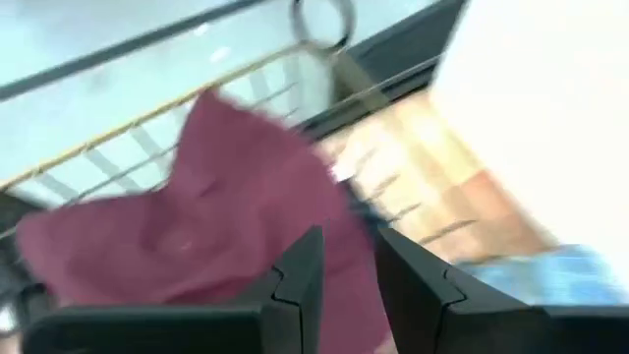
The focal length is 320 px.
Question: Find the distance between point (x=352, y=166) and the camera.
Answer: About 31.9 centimeters from the camera.

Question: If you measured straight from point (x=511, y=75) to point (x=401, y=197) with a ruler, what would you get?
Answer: ~13.7 centimeters

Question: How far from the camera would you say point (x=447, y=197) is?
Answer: About 31.4 centimeters.

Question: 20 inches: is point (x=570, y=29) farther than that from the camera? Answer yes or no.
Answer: No

